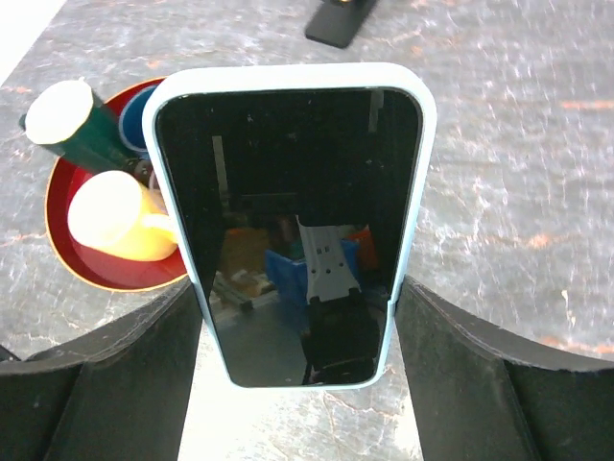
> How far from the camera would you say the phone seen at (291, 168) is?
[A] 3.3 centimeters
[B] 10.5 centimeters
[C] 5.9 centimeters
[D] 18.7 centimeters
[B] 10.5 centimeters
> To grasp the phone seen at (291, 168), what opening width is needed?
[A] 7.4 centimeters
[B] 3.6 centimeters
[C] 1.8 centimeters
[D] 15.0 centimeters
[A] 7.4 centimeters
